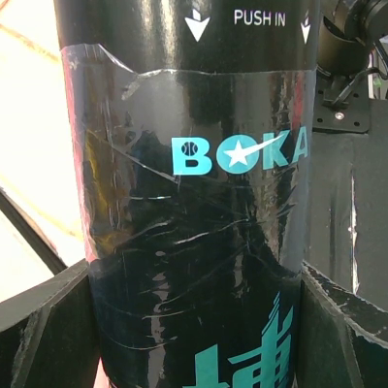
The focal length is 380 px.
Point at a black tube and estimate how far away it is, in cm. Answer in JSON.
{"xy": [193, 156], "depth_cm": 7.7}
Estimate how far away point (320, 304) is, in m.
0.10
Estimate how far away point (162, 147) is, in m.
0.08
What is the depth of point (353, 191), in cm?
38.6
